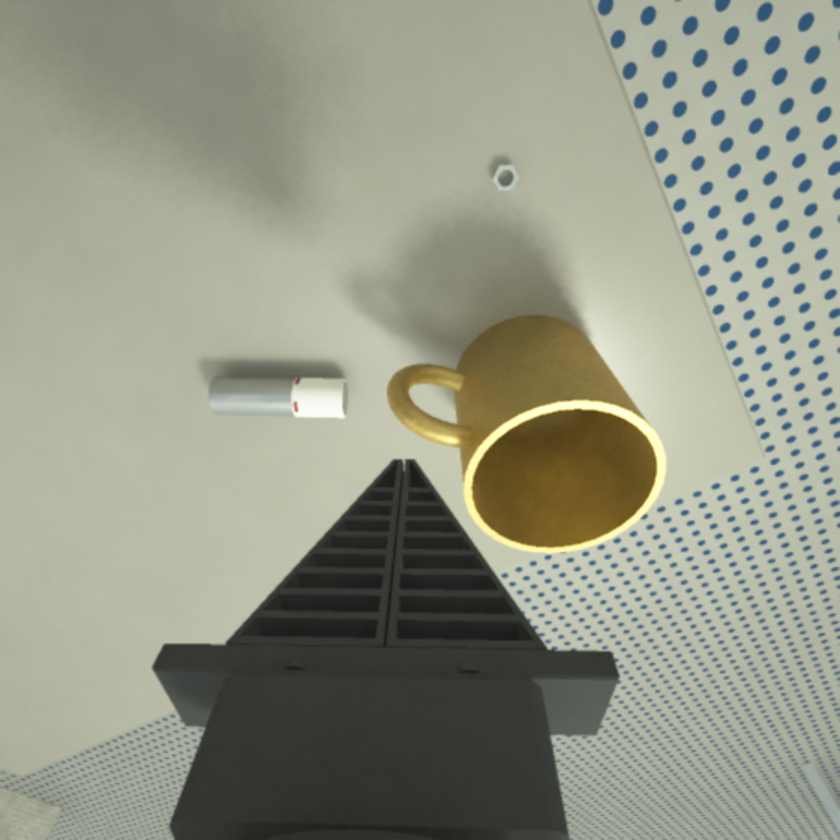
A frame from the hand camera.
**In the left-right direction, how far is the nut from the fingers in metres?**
0.043 metres to the right

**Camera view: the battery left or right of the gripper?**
Left

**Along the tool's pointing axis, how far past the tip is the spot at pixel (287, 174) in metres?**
Roughly 0.106 metres

